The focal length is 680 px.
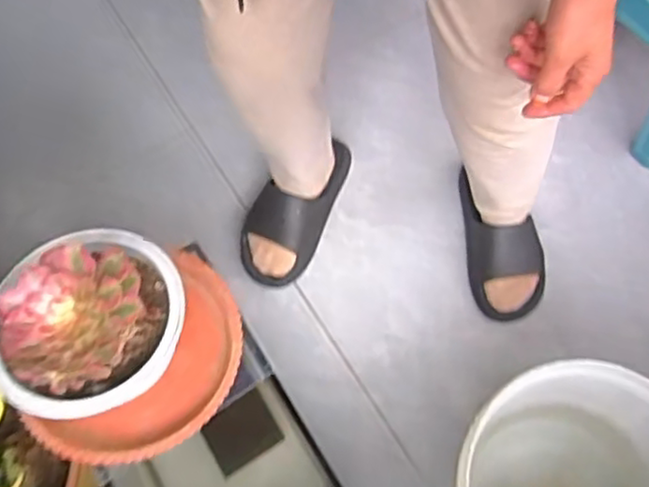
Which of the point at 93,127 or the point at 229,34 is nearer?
the point at 229,34

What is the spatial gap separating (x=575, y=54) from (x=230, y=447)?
2.170ft

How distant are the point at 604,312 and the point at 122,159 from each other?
84.4 cm

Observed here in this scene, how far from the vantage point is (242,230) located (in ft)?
3.63

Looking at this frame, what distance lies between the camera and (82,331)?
0.65 m

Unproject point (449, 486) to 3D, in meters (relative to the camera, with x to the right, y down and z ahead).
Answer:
(0.164, 0.310, 0.897)

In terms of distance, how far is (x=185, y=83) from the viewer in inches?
49.69

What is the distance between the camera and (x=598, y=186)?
3.580 ft

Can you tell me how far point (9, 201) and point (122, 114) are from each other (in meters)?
0.23

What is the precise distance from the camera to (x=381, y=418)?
966mm

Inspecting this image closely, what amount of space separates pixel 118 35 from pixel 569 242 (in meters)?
0.90

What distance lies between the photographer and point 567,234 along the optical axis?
104.5cm

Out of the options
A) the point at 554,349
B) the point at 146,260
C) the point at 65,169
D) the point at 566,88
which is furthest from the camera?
the point at 65,169

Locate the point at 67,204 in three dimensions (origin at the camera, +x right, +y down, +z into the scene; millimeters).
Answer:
(-427, -71, 1203)

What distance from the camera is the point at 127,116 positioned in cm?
125.5

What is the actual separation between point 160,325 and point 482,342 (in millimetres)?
480

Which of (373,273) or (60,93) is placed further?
(60,93)

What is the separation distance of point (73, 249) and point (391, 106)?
69.1 centimetres

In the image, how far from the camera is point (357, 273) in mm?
1066

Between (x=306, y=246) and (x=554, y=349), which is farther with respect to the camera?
(x=306, y=246)

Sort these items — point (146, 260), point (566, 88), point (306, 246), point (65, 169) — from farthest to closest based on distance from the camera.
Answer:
point (65, 169), point (306, 246), point (146, 260), point (566, 88)

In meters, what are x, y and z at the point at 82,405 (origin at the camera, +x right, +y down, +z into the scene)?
(-0.224, 0.150, 0.694)

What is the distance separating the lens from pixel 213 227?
112.4 centimetres
